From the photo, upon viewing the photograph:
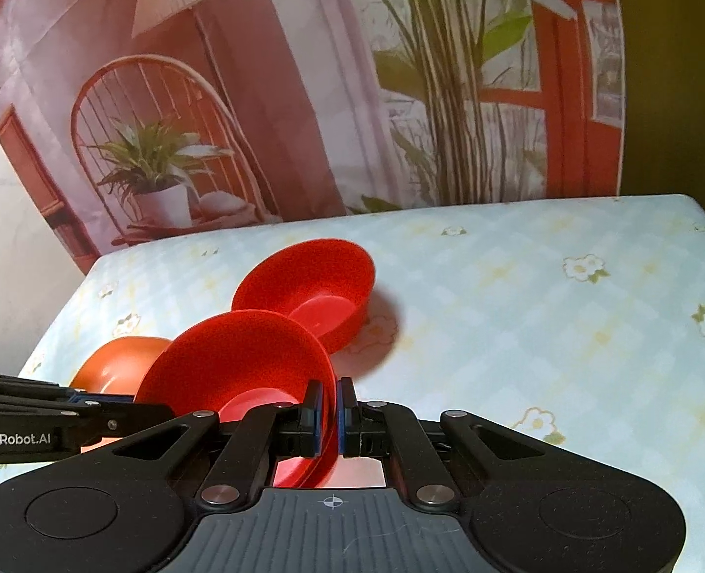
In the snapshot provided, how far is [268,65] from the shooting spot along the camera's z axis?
0.384 m

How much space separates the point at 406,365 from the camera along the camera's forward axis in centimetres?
25.7

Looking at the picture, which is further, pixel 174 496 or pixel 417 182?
pixel 417 182

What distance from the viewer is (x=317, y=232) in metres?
0.428

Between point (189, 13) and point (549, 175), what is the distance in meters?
0.492

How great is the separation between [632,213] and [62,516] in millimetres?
470

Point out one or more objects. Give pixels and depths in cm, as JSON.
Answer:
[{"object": "printed backdrop", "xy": [297, 106], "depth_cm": 42.2}]

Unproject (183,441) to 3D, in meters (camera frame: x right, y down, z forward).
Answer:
(-0.037, 0.034, 0.069)

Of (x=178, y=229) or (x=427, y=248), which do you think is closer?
(x=427, y=248)

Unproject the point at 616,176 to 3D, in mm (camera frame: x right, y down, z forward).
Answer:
(329, -138, 352)

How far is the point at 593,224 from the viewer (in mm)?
316

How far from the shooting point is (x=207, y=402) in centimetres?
18.0

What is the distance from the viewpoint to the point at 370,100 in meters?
0.395

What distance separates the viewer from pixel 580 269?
277 millimetres

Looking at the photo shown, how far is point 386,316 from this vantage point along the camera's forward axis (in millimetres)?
298

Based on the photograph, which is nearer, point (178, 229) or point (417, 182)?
point (417, 182)

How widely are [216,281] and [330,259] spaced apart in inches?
6.53

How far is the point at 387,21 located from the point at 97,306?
53.5 centimetres
